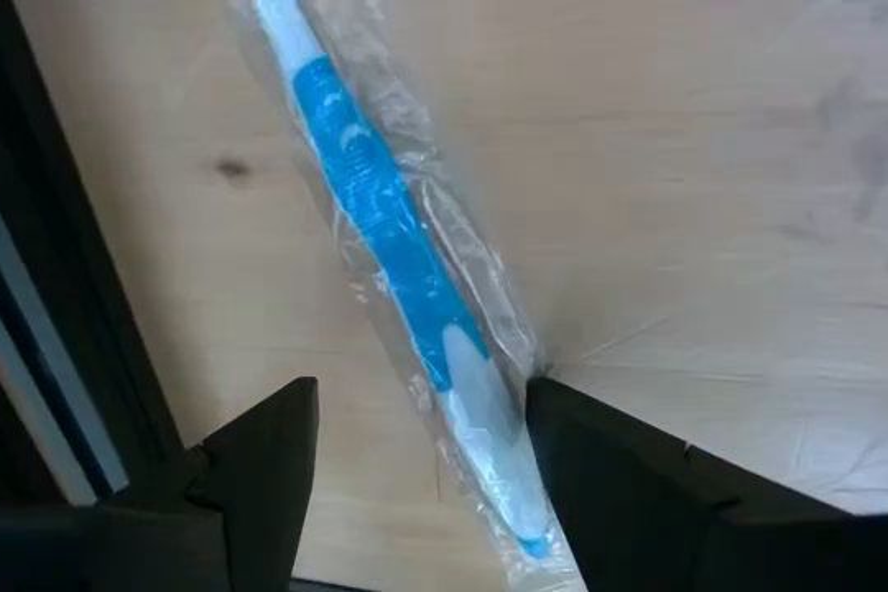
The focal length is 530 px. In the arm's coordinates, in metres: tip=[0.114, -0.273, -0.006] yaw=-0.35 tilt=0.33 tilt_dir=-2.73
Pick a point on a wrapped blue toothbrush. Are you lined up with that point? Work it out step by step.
Wrapped blue toothbrush: at (392, 280)
Going straight down, the gripper lands at: (424, 385)
Error right in the image ≈ -0.008 m
Error up in the image ≈ 0.024 m
Image right, in the arm's axes = (cos(yaw), sin(yaw)) = (cos(-0.35), sin(-0.35)) = (0.939, -0.343)
Image up, in the arm's axes = (-sin(yaw), cos(yaw)) = (0.343, 0.939)
Move = error right × image right + error up × image up = -0.008 × (0.939, -0.343) + 0.024 × (0.343, 0.939) = (0.001, 0.025) m
Goal = tip + move = (0.114, -0.273) + (0.001, 0.025) = (0.115, -0.248) m
Distance to move = √(0.001² + 0.025²) = 0.025 m
Lined up (within 0.02 m)? 0.025 ≥ 0.02, so no
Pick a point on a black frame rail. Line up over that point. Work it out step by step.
Black frame rail: at (23, 329)
Going straight down, the gripper lands at: (424, 385)
Error right in the image ≈ -0.090 m
Error up in the image ≈ 0.007 m
Image right, in the arm's axes = (cos(yaw), sin(yaw)) = (cos(-0.35), sin(-0.35)) = (0.939, -0.343)
Image up, in the arm's axes = (-sin(yaw), cos(yaw)) = (0.343, 0.939)
Move = error right × image right + error up × image up = -0.090 × (0.939, -0.343) + 0.007 × (0.343, 0.939) = (-0.082, 0.037) m
Goal = tip + move = (0.114, -0.273) + (-0.082, 0.037) = (0.032, -0.236) m
Distance to move = √((-0.082)² + 0.037²) = 0.090 m
Lined up before moving (within 0.02 m)? 0.090 ≥ 0.02, so no
